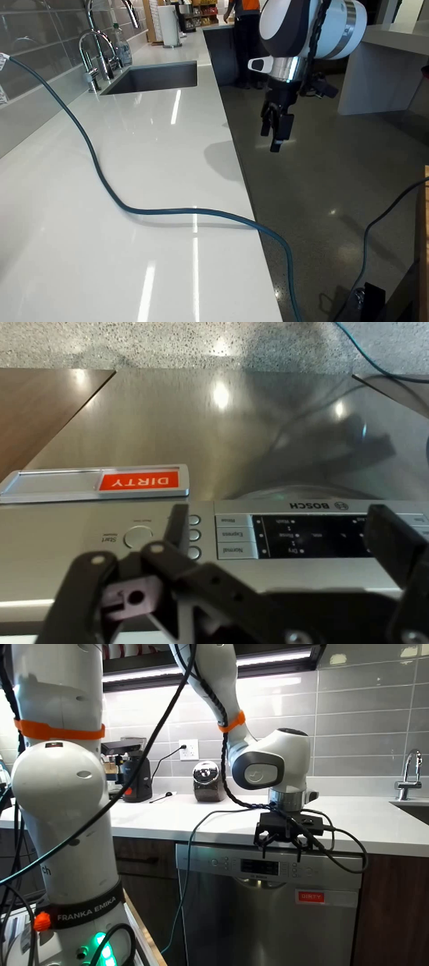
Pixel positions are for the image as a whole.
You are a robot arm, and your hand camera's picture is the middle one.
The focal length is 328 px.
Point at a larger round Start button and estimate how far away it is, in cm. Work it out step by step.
Pixel: (138, 537)
Edges: (125, 545), (150, 528)
Size in the image = sqrt((150 - 125)^2 + (545 - 528)^2) = 30 px
Physical size: about 2.2 cm
Depth = focal length * physical size / size in the image = 328 * 2.2 / 30 = 24.1 cm
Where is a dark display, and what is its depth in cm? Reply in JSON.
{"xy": [315, 537], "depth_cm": 25.6}
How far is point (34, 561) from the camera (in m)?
0.236
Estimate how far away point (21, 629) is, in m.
0.211
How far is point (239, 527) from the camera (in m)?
0.261
